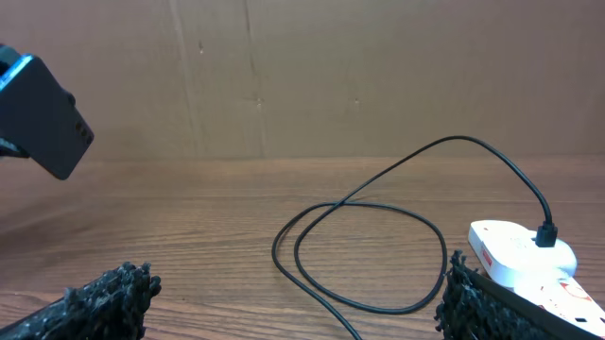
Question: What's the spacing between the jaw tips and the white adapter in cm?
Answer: The white adapter is located 26.9 cm from the end effector's fingertips.

